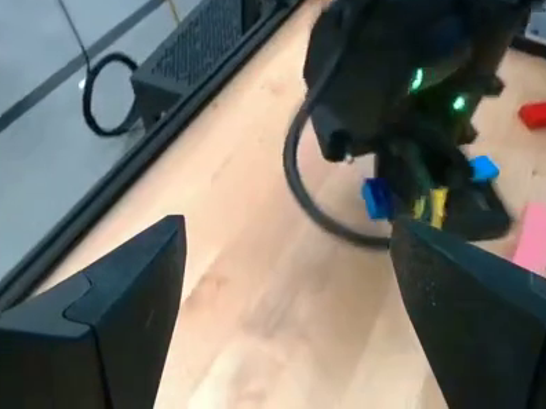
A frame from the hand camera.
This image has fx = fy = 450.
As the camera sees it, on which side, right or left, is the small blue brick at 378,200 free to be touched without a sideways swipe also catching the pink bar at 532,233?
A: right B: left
B: left
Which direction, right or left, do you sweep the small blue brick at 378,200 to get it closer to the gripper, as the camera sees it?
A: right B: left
B: left
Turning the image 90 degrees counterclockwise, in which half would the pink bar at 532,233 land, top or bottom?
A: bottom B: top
B: top
